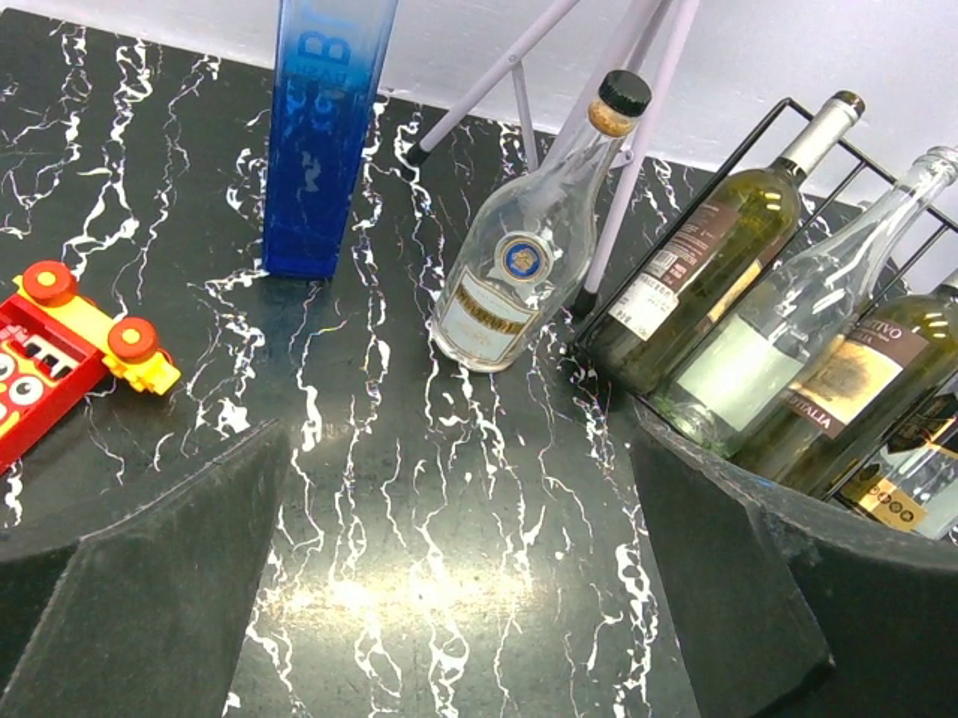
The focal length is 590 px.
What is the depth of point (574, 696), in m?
0.394
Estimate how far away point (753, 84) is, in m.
0.705
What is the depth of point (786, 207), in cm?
47.0
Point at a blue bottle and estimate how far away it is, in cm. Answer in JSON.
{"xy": [334, 41], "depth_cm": 32.3}
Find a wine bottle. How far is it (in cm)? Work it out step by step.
Location: (746, 220)
Edges: (609, 373), (858, 97)
Apparent span = √((858 − 609)² + (373 − 97)²) = 372 px
Real span ≈ 29.1 cm
Distance = focal length × real span / apparent span = 590 × 29.1 / 372 = 46.2 cm
